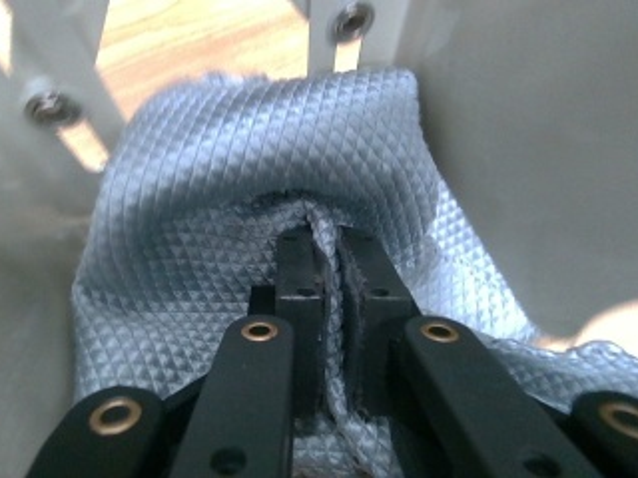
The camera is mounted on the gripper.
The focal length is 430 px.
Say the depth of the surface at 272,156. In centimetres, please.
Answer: 9.8cm.
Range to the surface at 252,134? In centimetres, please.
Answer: 9.7cm.
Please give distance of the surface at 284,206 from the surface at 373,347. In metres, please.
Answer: 0.045m.
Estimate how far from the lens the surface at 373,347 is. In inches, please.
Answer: 3.1in.
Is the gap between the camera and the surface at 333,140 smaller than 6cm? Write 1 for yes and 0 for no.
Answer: 0
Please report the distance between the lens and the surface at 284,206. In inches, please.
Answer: 4.3in.
